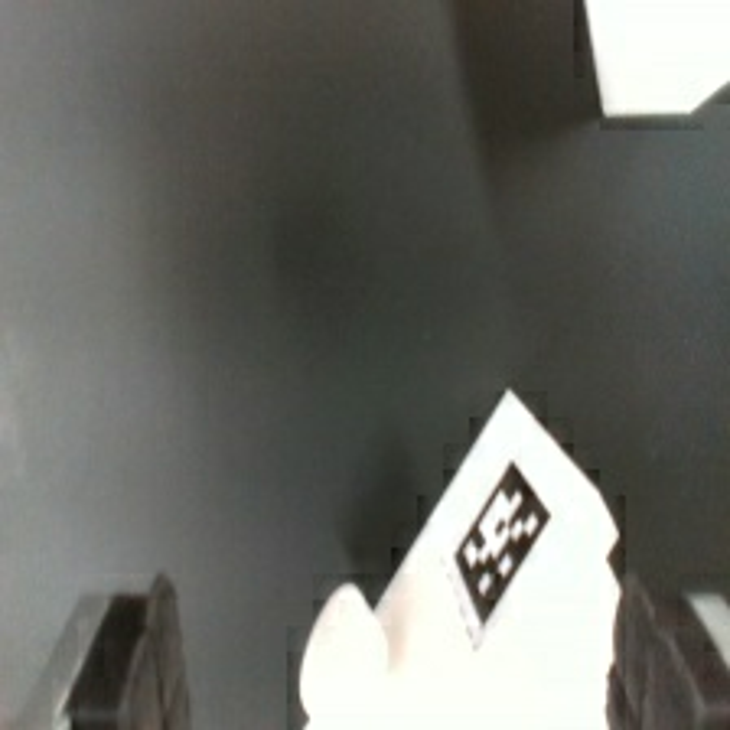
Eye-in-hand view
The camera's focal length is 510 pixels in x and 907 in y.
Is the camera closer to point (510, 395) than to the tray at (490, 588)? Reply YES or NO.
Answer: NO.
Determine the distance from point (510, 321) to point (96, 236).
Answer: approx 10.5 centimetres
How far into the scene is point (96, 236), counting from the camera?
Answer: I'd say 12.2 centimetres.
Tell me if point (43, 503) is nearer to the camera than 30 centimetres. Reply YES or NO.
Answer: YES.
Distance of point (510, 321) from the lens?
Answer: That's 14.1 centimetres.
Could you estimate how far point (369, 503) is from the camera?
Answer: Roughly 14.1 centimetres from the viewpoint.
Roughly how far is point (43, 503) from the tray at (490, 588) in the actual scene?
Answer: About 10.9 centimetres apart.
